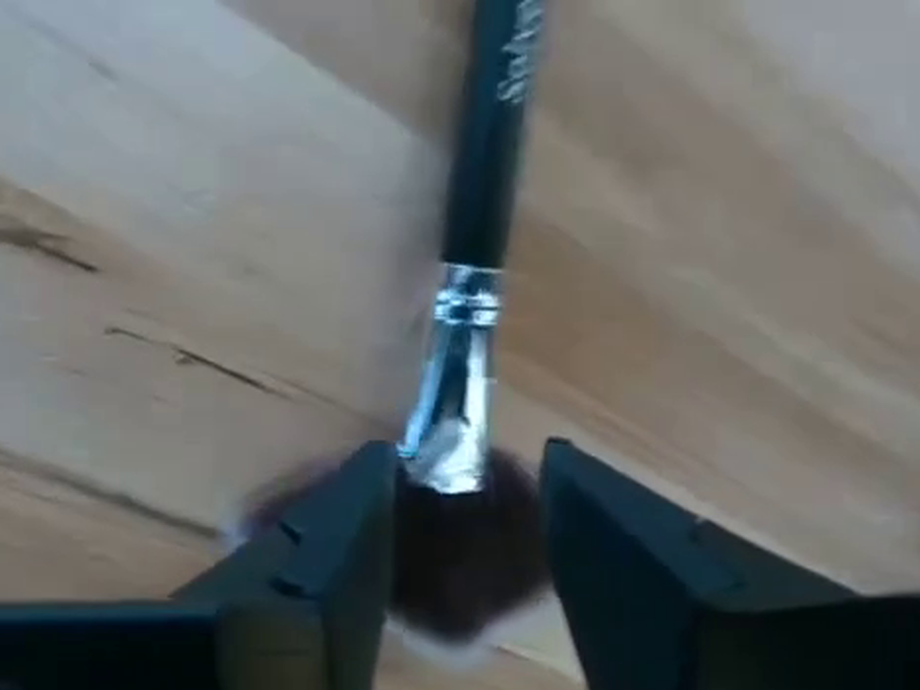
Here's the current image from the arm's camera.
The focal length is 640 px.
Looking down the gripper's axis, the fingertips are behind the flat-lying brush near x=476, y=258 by 1 inch.
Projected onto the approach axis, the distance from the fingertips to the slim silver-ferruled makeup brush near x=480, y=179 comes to 1 inch.
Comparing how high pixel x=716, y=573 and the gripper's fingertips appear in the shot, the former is lower.
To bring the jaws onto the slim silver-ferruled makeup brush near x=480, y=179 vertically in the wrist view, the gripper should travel 2 inches up.
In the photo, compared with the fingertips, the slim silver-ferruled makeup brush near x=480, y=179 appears higher.
